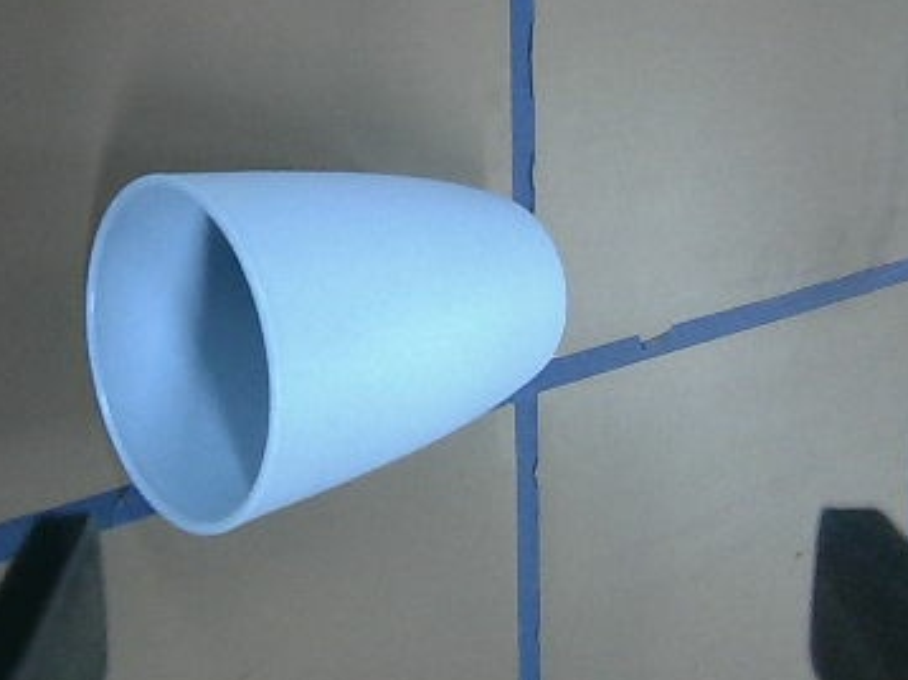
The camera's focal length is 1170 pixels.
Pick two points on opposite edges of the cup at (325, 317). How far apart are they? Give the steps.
Actual size ≈ 7.0 cm
Opposite edges: (325, 173), (325, 488)
Size in pixels = 488 − 173 = 315 px
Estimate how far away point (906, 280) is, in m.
0.509
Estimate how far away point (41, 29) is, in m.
0.250
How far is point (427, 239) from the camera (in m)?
0.267
